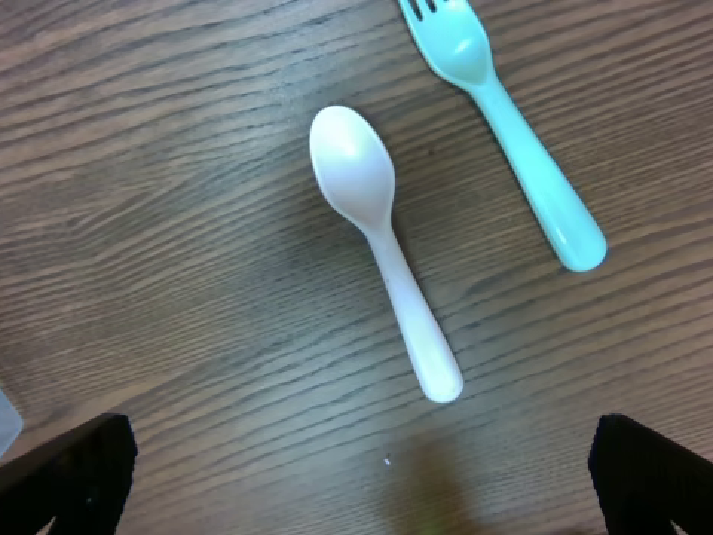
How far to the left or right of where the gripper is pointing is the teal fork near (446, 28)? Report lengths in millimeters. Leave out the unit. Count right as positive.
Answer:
+35
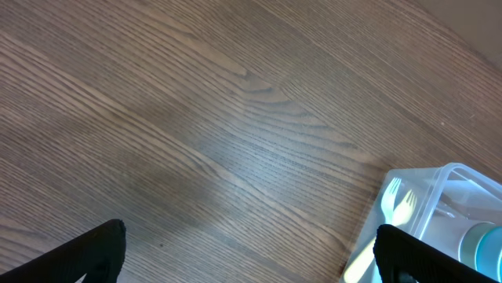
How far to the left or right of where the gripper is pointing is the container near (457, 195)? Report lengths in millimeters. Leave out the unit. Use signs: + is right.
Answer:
+281
